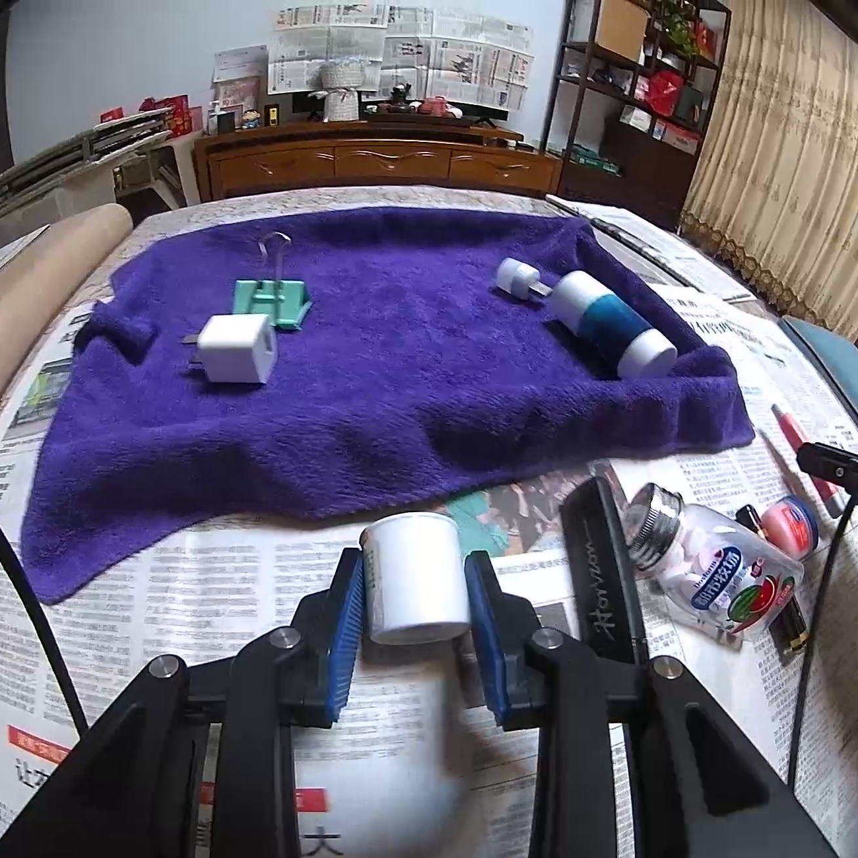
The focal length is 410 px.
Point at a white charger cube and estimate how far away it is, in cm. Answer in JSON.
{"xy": [237, 349], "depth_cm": 16.2}
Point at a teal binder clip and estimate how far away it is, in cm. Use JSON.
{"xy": [272, 303], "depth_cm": 20.2}
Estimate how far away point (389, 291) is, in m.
0.237
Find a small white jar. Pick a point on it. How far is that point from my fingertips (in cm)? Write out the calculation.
Where the fingertips would meet: pixel (413, 564), depth ≈ 13.1 cm
Small white jar: pixel (416, 575), depth ≈ 10.1 cm
Forward = object depth - fingertip depth = 10.1 - 13.1 = -3.0 cm
Right of the fingertips ≈ 0.1 cm
Down from the fingertips ≈ -0.5 cm
Distance = sqrt(forward^2 + right^2 + down^2) = sqrt((-3.0)^2 + 0.1^2 + (-0.5)^2) = 3.0 cm
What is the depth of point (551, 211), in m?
0.423
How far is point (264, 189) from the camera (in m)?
1.558
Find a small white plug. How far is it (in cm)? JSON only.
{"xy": [519, 278], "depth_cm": 23.2}
